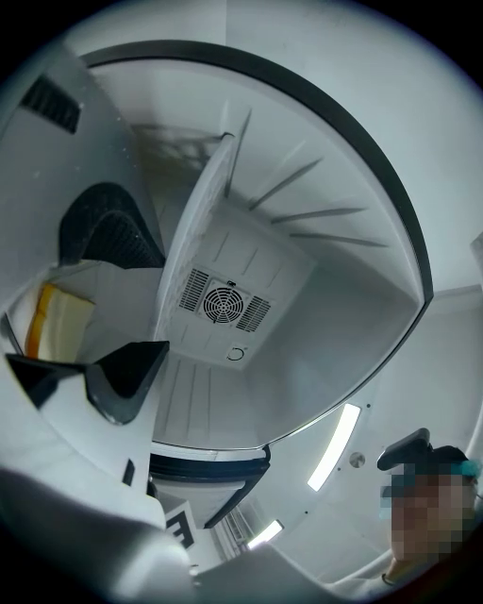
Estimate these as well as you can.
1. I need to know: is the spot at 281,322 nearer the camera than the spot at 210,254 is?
no
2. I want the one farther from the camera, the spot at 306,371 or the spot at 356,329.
spot at 306,371
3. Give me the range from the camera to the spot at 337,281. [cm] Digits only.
21.2
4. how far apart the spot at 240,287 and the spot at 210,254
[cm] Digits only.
8.2
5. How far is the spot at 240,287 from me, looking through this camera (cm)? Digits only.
27.1
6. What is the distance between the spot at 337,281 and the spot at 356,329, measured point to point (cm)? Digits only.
9.0
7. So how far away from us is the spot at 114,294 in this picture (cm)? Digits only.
24.1
